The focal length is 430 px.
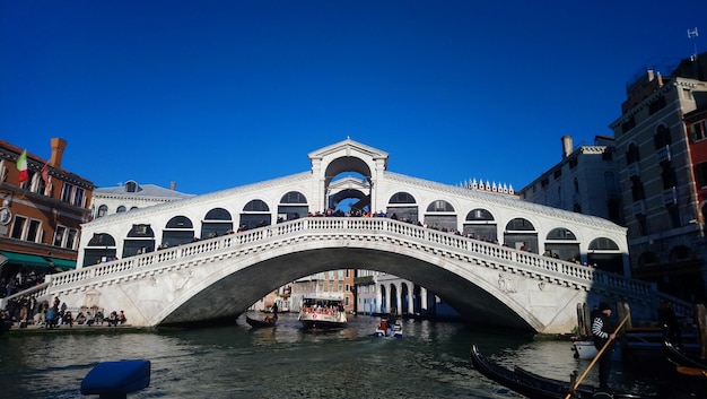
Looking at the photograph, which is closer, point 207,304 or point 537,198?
point 207,304

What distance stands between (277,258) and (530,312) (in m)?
12.1

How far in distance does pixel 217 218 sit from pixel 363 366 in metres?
17.0

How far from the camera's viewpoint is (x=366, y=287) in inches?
2269

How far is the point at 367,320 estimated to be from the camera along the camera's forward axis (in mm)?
42219

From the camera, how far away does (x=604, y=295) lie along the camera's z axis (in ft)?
62.0

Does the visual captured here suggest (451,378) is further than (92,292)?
No

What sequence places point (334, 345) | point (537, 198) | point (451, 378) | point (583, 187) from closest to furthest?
point (451, 378), point (334, 345), point (583, 187), point (537, 198)

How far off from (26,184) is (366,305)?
41030mm

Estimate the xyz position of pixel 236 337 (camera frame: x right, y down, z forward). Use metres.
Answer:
(-5.88, 6.93, 21.41)

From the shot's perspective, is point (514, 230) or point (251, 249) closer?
point (251, 249)

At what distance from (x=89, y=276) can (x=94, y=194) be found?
21.5 metres

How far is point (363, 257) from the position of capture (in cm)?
2314

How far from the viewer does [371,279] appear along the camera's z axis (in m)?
54.5

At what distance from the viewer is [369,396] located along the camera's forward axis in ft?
30.2

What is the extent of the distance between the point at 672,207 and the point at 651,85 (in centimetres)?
809

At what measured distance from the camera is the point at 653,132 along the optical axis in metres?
25.4

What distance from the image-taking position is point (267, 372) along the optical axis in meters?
11.7

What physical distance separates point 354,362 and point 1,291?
61.9 ft

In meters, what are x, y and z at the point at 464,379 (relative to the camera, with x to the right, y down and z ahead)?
(2.91, 4.70, 11.13)

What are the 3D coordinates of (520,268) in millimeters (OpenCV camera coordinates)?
(7590, 3139, 19391)

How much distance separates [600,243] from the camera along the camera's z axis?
24.7 m

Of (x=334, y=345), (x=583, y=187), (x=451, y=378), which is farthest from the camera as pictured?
(x=583, y=187)
